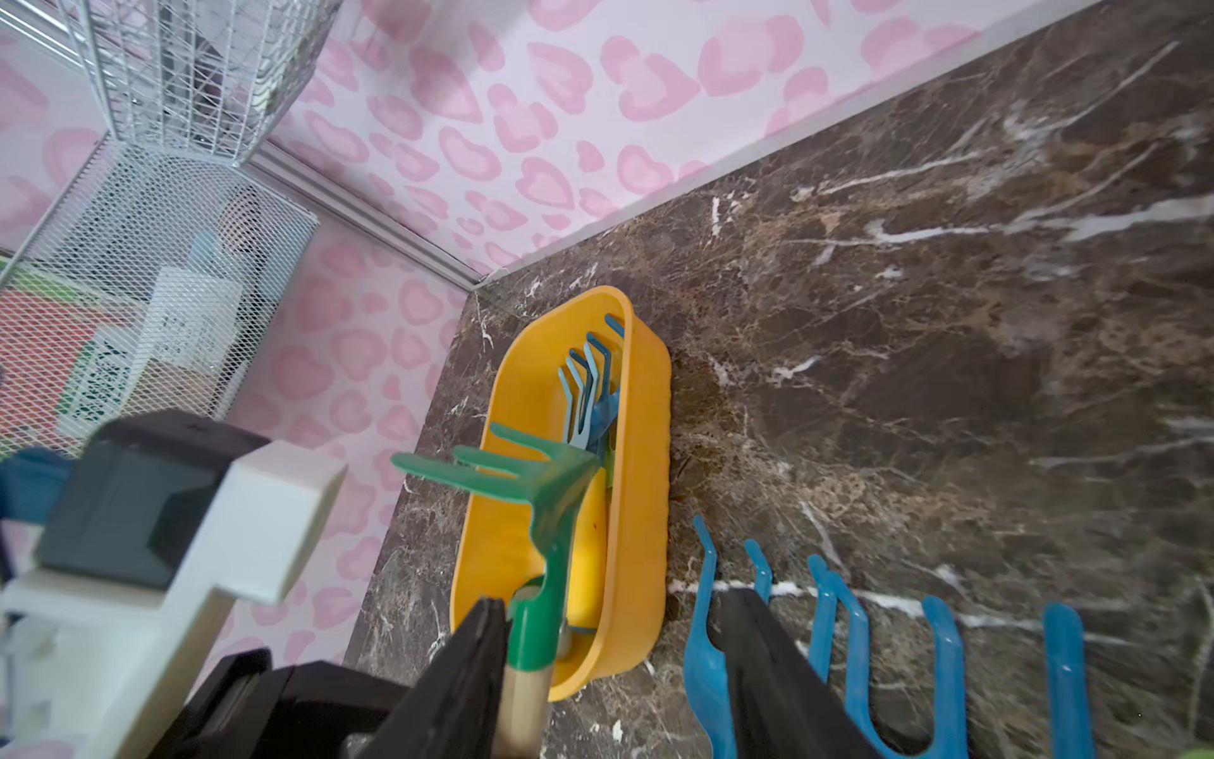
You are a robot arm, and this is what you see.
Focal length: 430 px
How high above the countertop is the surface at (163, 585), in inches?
9.2
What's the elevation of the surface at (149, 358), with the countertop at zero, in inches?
11.7
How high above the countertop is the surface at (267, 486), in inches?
8.8
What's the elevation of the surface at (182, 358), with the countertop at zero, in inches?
10.9
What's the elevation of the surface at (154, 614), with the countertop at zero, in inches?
9.1
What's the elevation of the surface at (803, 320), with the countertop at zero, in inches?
0.0
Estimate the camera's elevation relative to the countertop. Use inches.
9.4
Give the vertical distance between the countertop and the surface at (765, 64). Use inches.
1.5
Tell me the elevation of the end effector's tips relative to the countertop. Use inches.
6.2
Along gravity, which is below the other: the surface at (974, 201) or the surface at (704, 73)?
surface at (974, 201)
